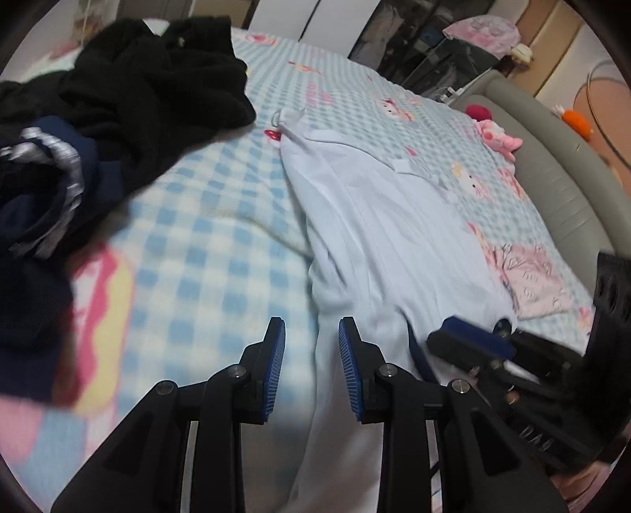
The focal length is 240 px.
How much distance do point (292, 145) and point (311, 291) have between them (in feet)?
0.621

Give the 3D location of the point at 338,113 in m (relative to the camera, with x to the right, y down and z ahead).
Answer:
(0.061, -0.303, 0.431)

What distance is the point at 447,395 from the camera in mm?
62

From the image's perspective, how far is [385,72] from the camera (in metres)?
1.457

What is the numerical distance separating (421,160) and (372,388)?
0.536 m

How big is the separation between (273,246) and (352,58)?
1972mm

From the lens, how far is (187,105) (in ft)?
0.575

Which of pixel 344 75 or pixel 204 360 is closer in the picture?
pixel 204 360

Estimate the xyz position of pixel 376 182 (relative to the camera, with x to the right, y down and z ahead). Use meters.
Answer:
(0.094, -0.110, 0.318)

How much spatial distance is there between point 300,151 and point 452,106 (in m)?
1.404

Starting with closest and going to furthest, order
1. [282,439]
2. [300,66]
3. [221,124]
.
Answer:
[282,439], [221,124], [300,66]

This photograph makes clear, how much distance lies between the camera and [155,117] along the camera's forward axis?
0.506 feet

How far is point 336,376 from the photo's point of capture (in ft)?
0.458

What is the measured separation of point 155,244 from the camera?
0.466ft

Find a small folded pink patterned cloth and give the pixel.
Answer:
[532, 280]

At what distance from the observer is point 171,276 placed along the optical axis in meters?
0.138

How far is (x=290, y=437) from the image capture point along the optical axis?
0.116 metres

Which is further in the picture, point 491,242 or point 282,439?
point 491,242
